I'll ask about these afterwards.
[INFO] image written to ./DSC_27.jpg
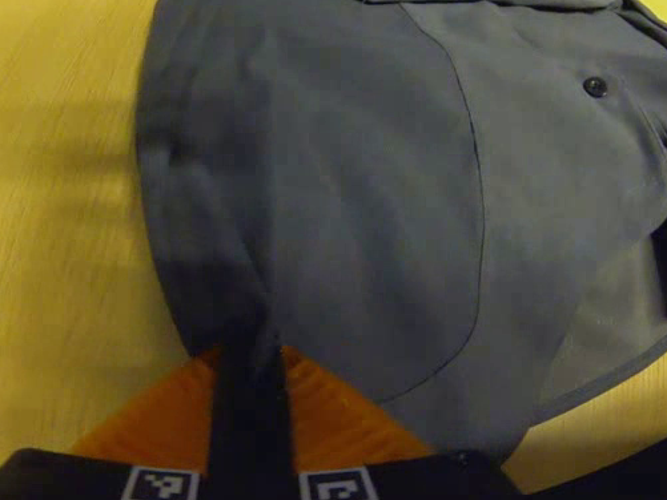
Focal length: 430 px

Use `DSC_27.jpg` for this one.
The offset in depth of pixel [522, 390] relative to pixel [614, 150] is -4.0 cm.
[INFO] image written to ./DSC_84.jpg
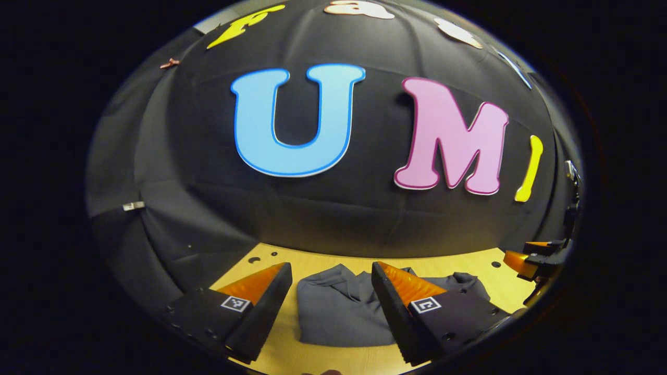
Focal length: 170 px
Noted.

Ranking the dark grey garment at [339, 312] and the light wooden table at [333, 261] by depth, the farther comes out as the light wooden table.
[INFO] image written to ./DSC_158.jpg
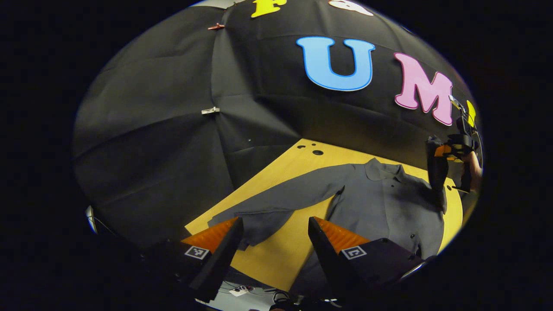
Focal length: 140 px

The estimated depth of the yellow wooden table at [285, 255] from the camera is 22.0 cm.
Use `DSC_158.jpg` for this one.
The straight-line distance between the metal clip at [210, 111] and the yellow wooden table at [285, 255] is 74.1 cm.
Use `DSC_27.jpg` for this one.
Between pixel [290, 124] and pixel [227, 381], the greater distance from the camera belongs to pixel [290, 124].
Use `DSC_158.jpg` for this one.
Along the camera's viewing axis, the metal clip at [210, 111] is 62.6 cm out.
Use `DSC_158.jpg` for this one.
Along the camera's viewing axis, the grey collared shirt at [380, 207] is 30.0 cm out.
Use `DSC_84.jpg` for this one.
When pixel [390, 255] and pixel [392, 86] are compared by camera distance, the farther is pixel [390, 255].
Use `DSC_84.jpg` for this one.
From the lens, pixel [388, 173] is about 35.9 cm away.
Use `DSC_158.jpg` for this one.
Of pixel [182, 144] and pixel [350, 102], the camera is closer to pixel [350, 102].
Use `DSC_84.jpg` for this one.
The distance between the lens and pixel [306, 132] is 33.8 cm.
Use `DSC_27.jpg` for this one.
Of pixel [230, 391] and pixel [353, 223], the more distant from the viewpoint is pixel [353, 223].
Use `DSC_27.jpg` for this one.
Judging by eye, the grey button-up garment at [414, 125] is 18.4 cm from the camera.
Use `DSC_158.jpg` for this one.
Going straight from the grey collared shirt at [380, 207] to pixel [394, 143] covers 40.2 cm.
